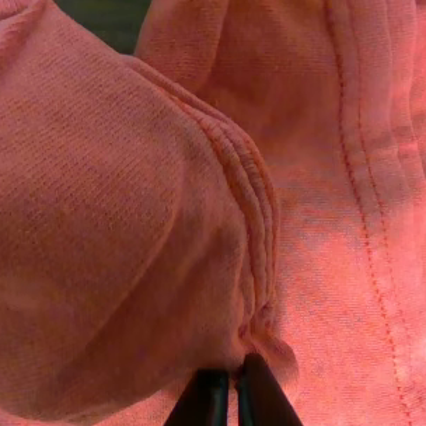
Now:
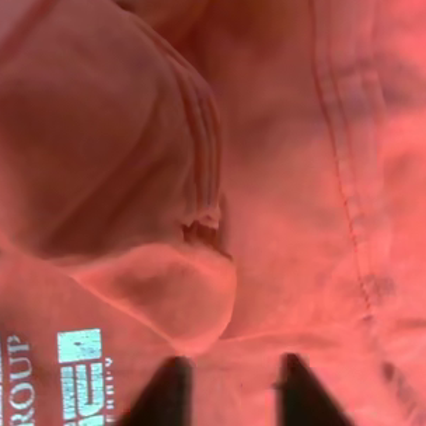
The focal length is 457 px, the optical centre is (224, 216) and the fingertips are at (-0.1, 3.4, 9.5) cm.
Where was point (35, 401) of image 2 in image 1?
out of view
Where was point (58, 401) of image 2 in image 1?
out of view
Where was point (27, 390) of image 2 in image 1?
out of view
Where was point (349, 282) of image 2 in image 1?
[387, 394]
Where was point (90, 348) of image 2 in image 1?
out of view
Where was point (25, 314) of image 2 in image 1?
out of view
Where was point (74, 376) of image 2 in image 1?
out of view
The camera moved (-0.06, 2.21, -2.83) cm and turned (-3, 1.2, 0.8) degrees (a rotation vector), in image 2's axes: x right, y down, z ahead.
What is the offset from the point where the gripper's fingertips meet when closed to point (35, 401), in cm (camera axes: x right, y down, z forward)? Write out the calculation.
In image 1: out of view, so can't triangulate
Estimated depth ≈ 14.7 cm
Right of the camera = (x − centre x) × depth / focal length = (35 − 224) × 14.7 / 457 = -6.1 cm
Down from the camera = (y − centre y) × depth / focal length = (401 − 216) × 14.7 / 457 = 6.0 cm
From the fingertips = (right, down, depth) − fingertips = (-6.1, 6.0, 14.7) − (-0.1, 3.4, 9.5) = (-6.0, 2.6, 5.2) cm
Between the fingers? no
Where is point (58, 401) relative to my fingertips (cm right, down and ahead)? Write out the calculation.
In image 1: out of view, so can't triangulate
Estimated depth ≈ 15.0 cm
Right of the camera = (x − centre x) × depth / focal length = (58 − 224) × 15.0 / 457 = -5.4 cm
Down from the camera = (y − centre y) × depth / focal length = (401 − 216) × 15.0 / 457 = 6.1 cm
From the fingertips = (right, down, depth) − fingertips = (-5.4, 6.1, 15.0) − (-0.1, 3.4, 9.5) = (-5.3, 2.7, 5.5) cm
Between the fingers? no
